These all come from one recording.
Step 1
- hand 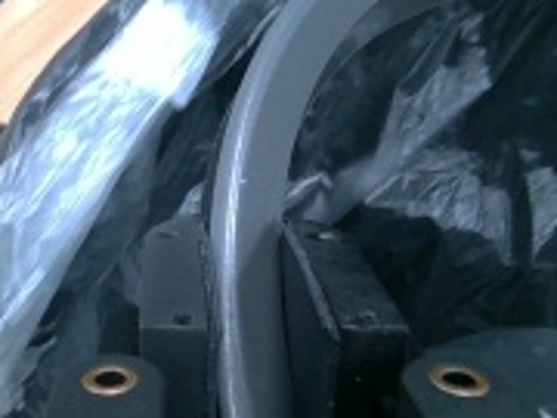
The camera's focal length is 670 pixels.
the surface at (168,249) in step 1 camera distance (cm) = 9.3
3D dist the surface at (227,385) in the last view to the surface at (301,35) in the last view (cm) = 7.0
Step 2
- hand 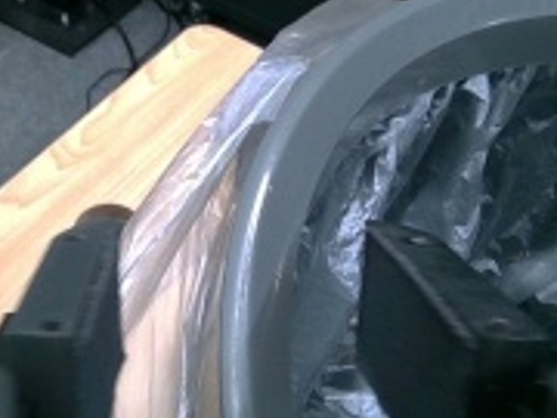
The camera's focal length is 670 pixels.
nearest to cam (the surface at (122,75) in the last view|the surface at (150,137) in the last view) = surface at (150,137) in the last view
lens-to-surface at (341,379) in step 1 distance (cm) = 7.6
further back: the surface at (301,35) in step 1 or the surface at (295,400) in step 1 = surface at (301,35) in step 1
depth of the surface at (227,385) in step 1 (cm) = 8.7
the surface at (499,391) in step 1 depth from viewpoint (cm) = 7.3
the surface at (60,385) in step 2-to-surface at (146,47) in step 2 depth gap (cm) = 154.6
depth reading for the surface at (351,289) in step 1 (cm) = 8.3
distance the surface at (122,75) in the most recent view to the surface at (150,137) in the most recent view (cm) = 107.9
